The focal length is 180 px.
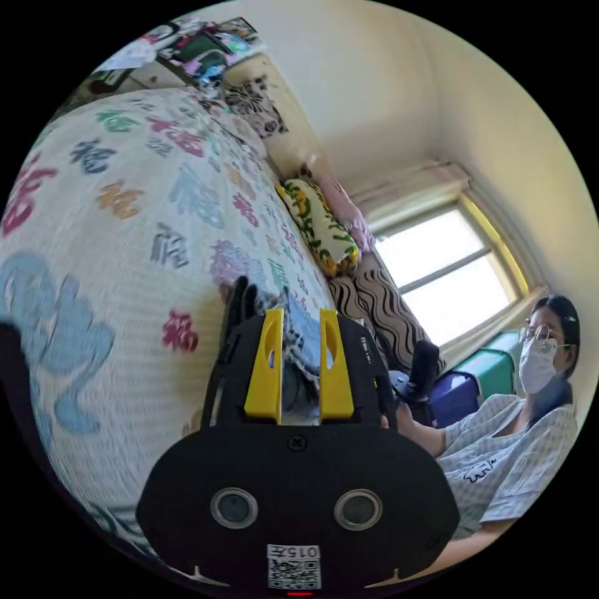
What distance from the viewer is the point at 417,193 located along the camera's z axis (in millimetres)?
1497

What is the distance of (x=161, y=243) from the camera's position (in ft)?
0.542

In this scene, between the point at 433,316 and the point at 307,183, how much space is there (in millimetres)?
1736

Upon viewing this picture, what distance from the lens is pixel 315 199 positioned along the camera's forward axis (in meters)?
1.214

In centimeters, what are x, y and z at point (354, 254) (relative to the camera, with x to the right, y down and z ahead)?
(38.8, -38.2, 126.2)

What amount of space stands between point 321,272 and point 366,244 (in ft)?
1.693

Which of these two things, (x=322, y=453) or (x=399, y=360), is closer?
(x=322, y=453)

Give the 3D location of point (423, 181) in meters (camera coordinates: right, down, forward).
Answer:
(1.444, -1.477, 1.463)

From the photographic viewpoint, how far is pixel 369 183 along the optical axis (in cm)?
175.6

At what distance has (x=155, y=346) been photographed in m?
0.127

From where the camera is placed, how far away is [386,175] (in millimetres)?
1705

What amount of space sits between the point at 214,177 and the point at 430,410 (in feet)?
4.379

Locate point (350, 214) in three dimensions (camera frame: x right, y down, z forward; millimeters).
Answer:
(371, -709, 1230)

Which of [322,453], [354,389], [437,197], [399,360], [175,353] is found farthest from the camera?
[437,197]

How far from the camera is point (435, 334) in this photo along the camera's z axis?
140.3 centimetres

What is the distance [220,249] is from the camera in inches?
10.99

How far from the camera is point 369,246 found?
5.018ft

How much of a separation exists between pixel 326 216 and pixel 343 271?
1.635 feet

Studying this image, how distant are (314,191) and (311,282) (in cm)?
94.8

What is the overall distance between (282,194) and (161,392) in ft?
4.274

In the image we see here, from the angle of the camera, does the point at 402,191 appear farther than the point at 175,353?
Yes

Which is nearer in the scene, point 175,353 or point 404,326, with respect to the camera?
point 175,353

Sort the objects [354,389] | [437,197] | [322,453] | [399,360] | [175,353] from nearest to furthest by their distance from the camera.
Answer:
[322,453]
[354,389]
[175,353]
[399,360]
[437,197]
